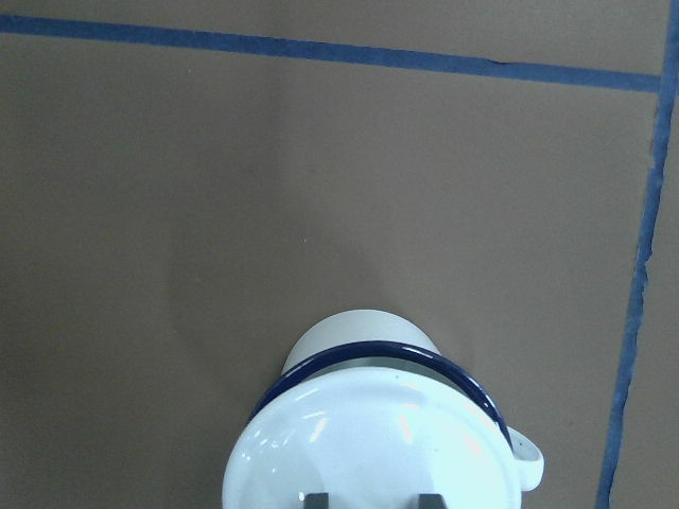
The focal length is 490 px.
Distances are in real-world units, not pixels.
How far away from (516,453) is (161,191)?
236 millimetres

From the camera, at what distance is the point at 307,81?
0.917ft

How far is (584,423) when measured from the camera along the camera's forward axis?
0.986 ft

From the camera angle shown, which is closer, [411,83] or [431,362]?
[431,362]

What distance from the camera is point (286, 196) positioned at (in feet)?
0.939

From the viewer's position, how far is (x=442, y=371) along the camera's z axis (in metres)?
0.206

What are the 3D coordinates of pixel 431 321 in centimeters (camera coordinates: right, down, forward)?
(5.5, 3.9, 29.4)

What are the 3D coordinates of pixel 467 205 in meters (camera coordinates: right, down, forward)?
(0.074, -0.030, 0.287)

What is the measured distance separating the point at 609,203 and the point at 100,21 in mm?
309

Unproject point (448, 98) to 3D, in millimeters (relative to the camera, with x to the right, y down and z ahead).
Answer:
(62, -90, 280)

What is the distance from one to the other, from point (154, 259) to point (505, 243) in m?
0.206

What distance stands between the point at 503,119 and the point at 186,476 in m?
0.286

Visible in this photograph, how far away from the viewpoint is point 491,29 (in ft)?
0.908

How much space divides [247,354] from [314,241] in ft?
0.260

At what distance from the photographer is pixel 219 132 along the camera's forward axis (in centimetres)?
28.2

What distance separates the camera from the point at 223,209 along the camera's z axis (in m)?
0.287

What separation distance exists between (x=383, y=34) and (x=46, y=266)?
0.780 ft

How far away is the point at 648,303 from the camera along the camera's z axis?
29.3 cm

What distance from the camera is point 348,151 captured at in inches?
11.16

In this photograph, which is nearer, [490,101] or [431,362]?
[431,362]

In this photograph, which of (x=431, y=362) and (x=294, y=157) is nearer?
(x=431, y=362)
